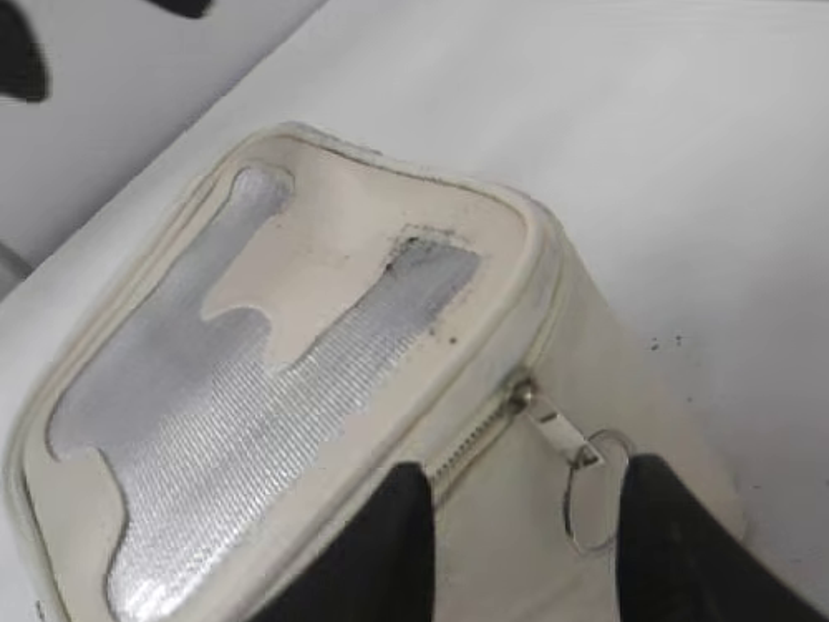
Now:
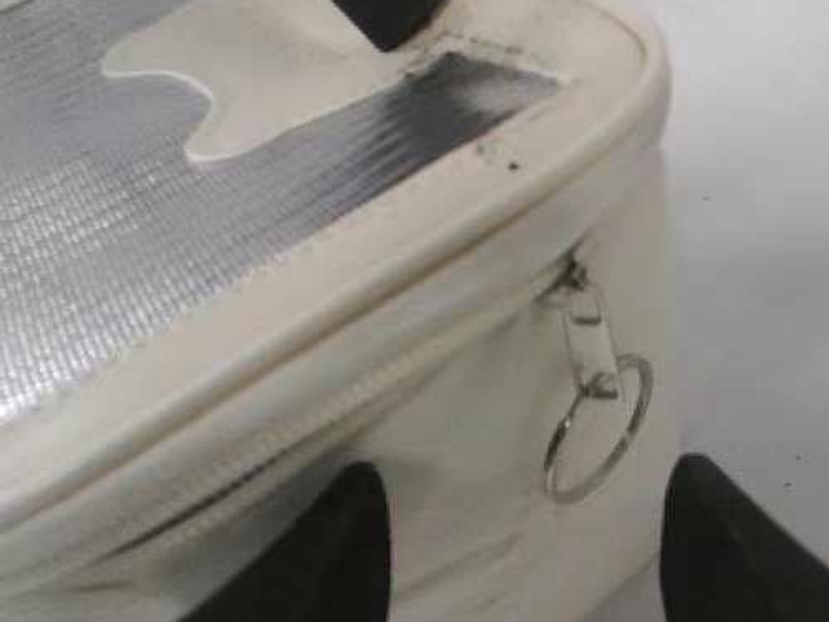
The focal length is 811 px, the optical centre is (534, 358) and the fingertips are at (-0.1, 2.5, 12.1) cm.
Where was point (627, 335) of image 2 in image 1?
[611, 415]
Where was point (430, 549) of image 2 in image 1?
[508, 602]
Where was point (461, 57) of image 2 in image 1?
[419, 242]
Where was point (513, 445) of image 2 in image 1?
[539, 523]
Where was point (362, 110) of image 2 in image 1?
[363, 306]
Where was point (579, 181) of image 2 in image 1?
[494, 338]
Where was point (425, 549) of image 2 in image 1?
[504, 603]
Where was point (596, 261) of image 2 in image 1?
[547, 371]
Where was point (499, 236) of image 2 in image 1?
[451, 390]
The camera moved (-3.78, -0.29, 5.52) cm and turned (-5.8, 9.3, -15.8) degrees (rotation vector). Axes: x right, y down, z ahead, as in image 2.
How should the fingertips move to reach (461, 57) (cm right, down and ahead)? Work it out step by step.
Same point in image 1: (419, 242)
Lens distortion: small
Without the rotation = (419, 242) rotated by (5.8, -9.3, 15.8) degrees = (328, 105)
Disparity in x = 328 − 461 = -133 px
Pixels from centre = 328 − 534 = -206 px
Depth = (focal length × move right − pixels from centre × move ahead) ÷ disparity = (811 × (-3.78) − (-206) × 5.52) ÷ (-133) = (-3065.58 − (-1137.12)) ÷ (-133) = -1928.46 ÷ (-133) = 14.5 cm
Right of the camera = (x − centre x) × depth ÷ focal length = (461 − 534) × 14.5 ÷ 811 = -1.3 cm
Down from the camera = (y − centre y) × depth ÷ focal length = (57 − 358) × 14.5 ÷ 811 = -5.4 cm
Offset = (right, down, depth) − fingertips = (-1.3, -5.4, 14.5) − (-0.1, 2.5, 12.1) = (-1.2, -7.9, 2.4) cm
Between the fingers? no
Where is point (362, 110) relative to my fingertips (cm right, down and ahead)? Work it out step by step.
Same point in image 1: (363, 306)
Lens distortion: small
Without the rotation = (363, 306) rotated by (5.8, -9.3, 15.8) degrees = (251, 153)
Disparity in x = 251 − 362 = -111 px
Pixels from centre = 251 − 534 = -283 px
Depth = (focal length × move right − pixels from centre × move ahead) ÷ disparity = (811 × (-3.78) − (-283) × 5.52) ÷ (-111) = (-3065.58 − (-1562.16)) ÷ (-111) = -1503.42 ÷ (-111) = 13.5 cm
Right of the camera = (x − centre x) × depth ÷ focal length = (362 − 534) × 13.5 ÷ 811 = -2.9 cm
Down from the camera = (y − centre y) × depth ÷ focal length = (110 − 358) × 13.5 ÷ 811 = -4.1 cm
Offset = (right, down, depth) − fingertips = (-2.9, -4.1, 13.5) − (-0.1, 2.5, 12.1) = (-2.8, -6.6, 1.4) cm
Between the fingers? no
